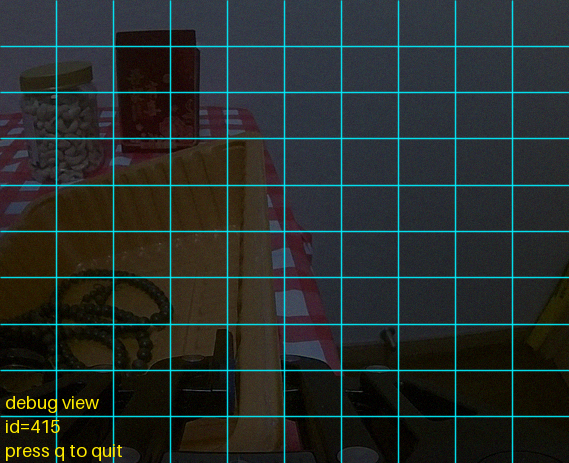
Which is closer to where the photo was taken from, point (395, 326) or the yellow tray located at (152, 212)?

The yellow tray located at (152, 212).

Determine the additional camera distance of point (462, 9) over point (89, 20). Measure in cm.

My estimate is 9.8 cm.

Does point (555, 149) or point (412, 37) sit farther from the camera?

Point (555, 149), it's more distant.

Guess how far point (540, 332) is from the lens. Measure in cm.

Around 131.7 cm.

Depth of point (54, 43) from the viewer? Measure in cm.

60.3 cm or so.

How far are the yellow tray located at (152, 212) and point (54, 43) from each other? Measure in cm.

roughly 53.8 cm

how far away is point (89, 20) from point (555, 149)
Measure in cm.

It's about 115.2 cm.

